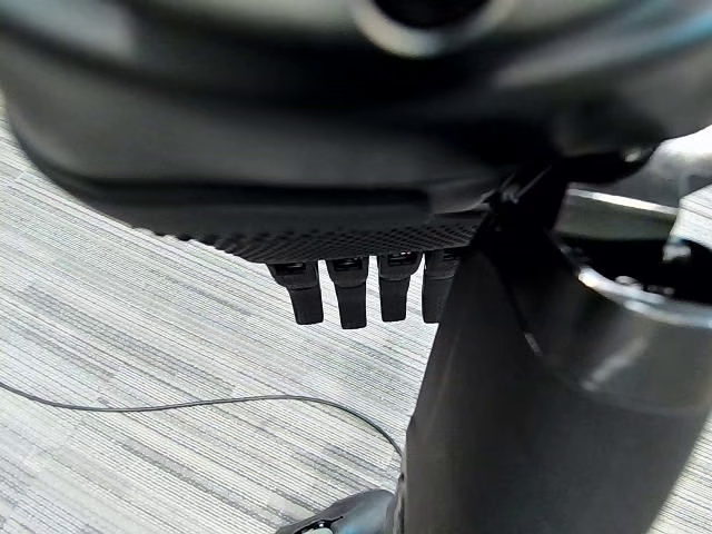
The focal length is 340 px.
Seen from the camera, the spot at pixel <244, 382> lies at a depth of 67 cm.
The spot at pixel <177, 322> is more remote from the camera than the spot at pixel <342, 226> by 64 cm.
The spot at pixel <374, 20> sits 4 cm from the camera.
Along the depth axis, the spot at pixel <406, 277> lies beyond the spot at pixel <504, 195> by 9 cm.
